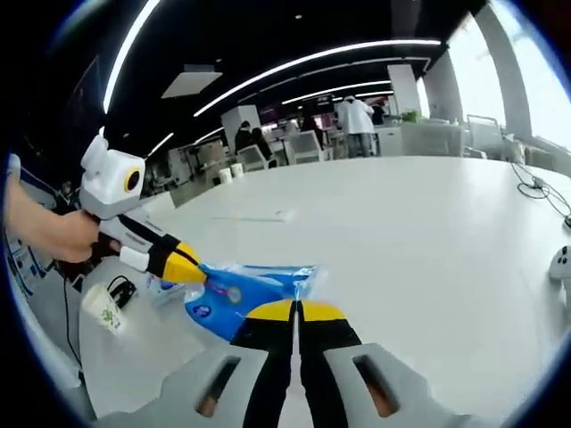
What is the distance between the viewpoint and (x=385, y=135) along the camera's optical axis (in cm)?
241.3

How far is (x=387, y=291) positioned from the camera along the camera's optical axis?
18.7 centimetres

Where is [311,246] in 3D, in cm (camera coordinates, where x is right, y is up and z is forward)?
(2.9, -4.8, 30.9)

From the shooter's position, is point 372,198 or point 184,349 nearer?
point 184,349

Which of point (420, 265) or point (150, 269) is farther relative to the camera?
point (420, 265)

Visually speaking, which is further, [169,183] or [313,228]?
[169,183]

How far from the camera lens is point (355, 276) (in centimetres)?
22.4

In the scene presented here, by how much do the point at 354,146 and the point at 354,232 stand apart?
259.4 cm

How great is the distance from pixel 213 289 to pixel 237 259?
149 mm

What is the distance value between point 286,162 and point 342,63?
3.144 m

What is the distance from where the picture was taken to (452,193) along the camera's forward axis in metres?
0.331

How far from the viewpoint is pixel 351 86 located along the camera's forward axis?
4.413 meters

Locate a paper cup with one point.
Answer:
[103, 308]

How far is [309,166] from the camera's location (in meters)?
0.905

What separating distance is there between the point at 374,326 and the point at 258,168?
121.14 inches

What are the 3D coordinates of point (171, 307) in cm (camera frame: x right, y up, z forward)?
(-19.8, -14.5, 23.1)

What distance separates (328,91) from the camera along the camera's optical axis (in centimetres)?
474.3

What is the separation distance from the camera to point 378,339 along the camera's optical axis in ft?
0.456
